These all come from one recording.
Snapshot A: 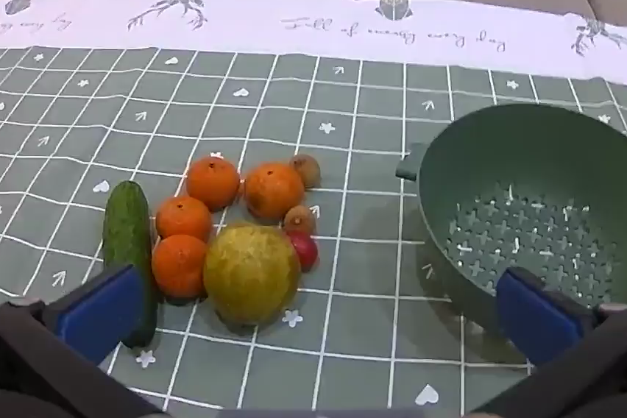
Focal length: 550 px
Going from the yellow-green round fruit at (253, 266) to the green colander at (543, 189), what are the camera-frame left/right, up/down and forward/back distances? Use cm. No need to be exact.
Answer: 23 right, 4 up, 10 forward
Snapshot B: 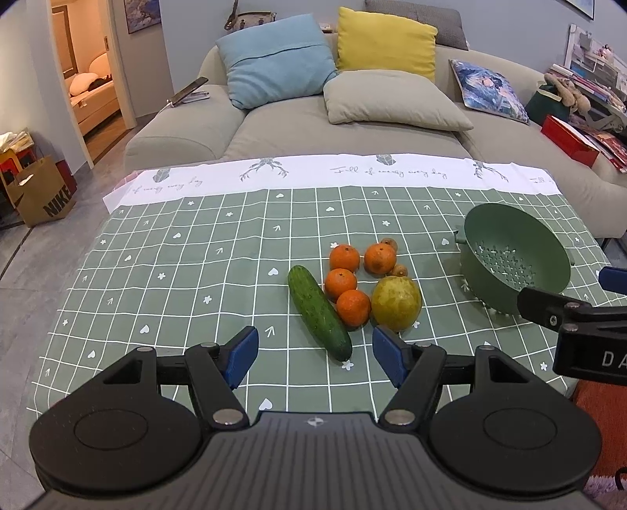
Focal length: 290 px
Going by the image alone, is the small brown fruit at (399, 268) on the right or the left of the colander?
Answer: left
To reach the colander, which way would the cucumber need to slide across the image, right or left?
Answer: right
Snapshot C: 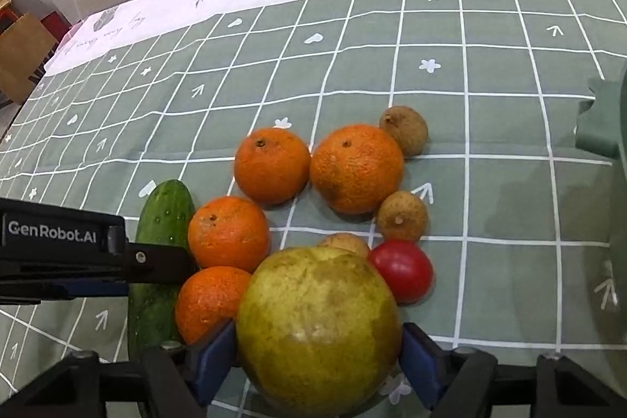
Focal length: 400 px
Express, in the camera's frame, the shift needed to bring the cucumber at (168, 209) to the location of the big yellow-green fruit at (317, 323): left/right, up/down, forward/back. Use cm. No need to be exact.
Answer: 9 right, 4 down, 11 back
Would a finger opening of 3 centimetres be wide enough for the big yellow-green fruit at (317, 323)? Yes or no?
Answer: no
